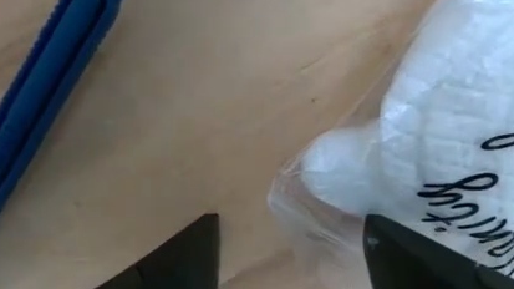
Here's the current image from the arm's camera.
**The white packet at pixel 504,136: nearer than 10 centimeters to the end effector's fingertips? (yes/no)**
yes

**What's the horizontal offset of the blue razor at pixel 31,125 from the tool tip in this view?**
left by 5.8 centimeters

